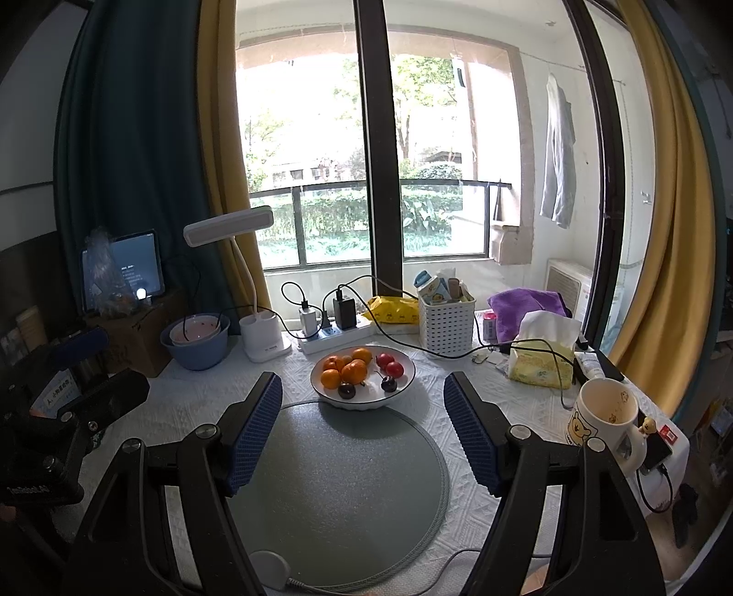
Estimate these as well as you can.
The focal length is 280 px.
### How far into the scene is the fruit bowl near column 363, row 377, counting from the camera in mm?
Its depth is about 458 mm.

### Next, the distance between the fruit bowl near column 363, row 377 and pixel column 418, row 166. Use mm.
About 2011 mm.

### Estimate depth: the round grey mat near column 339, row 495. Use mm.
Somewhere near 272 mm.

